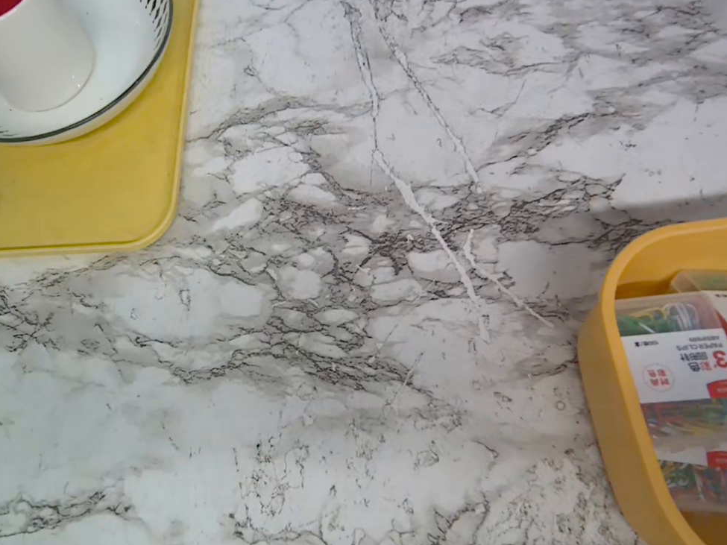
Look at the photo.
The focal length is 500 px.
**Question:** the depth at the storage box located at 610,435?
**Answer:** 27.4 centimeters

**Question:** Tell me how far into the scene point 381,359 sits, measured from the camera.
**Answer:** 31.3 centimeters

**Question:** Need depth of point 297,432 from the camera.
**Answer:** 29.3 centimeters

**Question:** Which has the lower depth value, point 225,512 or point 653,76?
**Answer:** point 225,512

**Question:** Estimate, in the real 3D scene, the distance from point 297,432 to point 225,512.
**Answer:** 6.0 centimeters

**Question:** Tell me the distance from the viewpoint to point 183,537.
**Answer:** 26.4 centimeters

